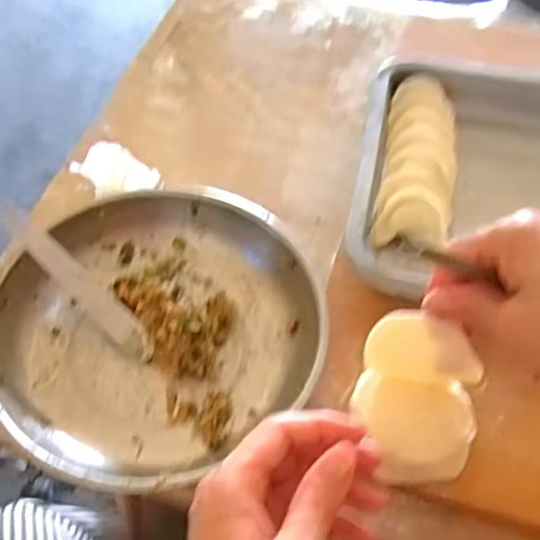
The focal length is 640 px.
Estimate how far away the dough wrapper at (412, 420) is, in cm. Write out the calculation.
Edges: (351, 412), (474, 412)
True size ≈ 7.2 cm
Size in pixels = 474 - 351 = 123 px
Depth = focal length × true size / size in pixels = 640 × 7.2 / 123 = 37.5 cm
